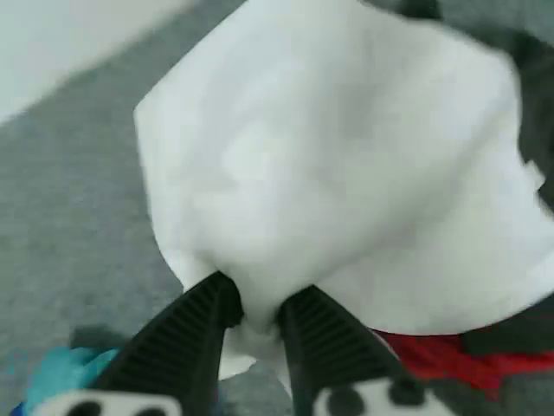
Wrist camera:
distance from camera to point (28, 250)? 13.7 in
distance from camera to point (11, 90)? 13.6 in
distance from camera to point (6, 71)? 12.9 in
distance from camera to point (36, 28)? 12.0 in
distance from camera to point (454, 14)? 11.7 in
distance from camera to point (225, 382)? 11.5 in
